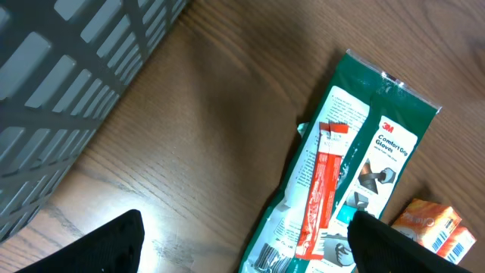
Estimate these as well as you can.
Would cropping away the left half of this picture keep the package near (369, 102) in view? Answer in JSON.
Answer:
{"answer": "yes"}
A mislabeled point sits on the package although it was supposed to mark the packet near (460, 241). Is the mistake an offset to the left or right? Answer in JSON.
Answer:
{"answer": "left"}
